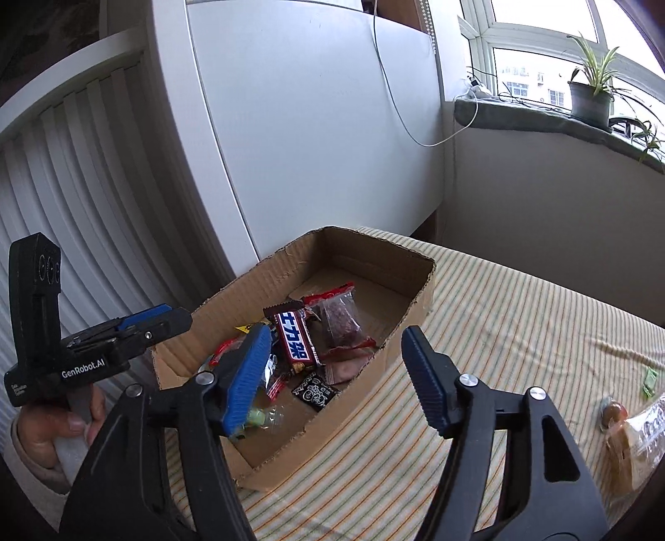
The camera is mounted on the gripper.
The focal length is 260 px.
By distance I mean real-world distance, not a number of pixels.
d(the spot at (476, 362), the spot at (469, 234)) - 63 cm
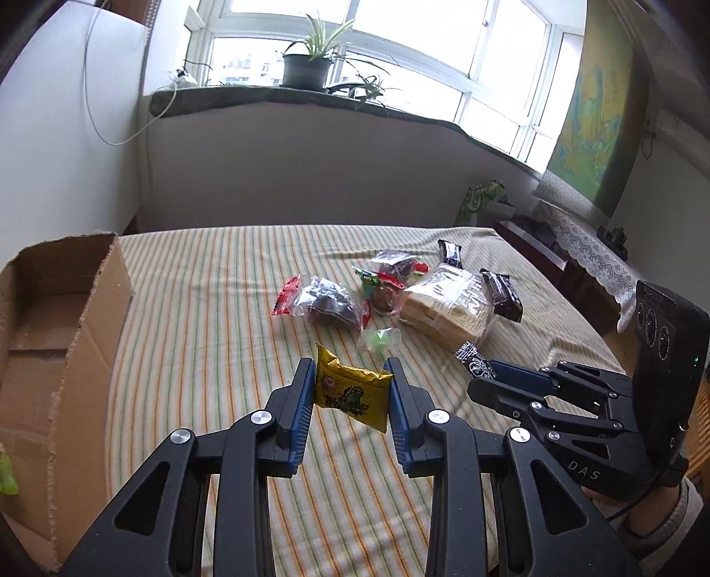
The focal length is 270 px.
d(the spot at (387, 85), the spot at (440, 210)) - 94 cm
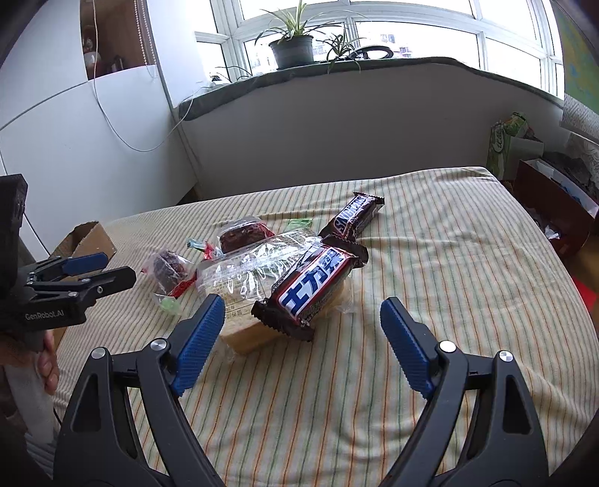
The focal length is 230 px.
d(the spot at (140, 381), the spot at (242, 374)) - 11 cm
